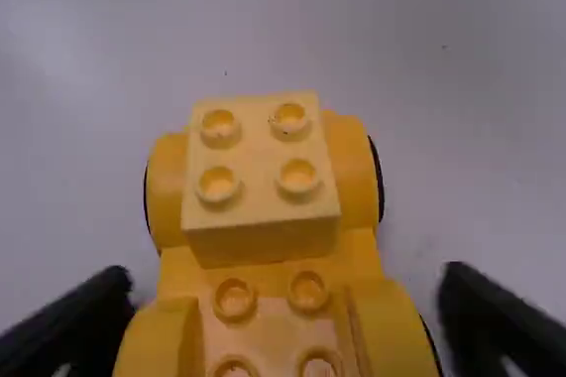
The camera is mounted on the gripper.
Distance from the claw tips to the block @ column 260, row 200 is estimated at 30mm.
